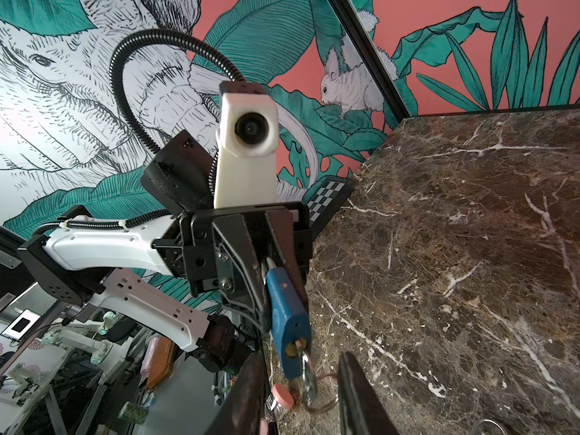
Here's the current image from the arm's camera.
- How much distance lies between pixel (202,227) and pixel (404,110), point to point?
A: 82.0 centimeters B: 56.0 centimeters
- A
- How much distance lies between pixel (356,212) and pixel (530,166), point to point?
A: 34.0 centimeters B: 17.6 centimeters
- A
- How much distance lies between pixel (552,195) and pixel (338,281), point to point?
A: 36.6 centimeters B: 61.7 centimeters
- A
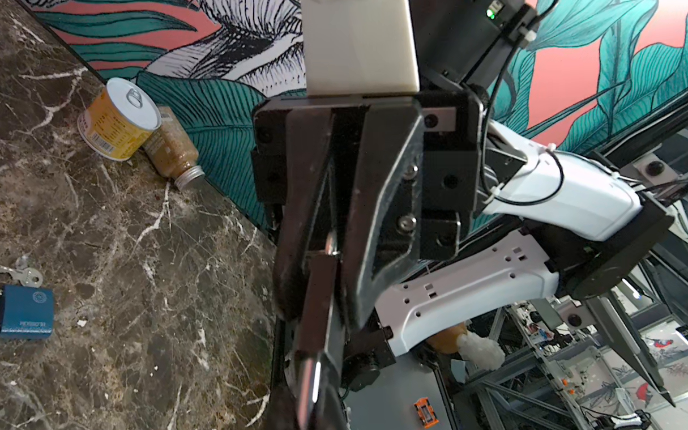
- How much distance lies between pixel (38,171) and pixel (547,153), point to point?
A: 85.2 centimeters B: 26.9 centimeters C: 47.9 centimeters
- C
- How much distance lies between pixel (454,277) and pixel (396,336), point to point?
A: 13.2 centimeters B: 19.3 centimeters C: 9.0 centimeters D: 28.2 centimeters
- C
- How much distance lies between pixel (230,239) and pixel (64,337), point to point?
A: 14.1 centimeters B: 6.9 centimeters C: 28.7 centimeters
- C
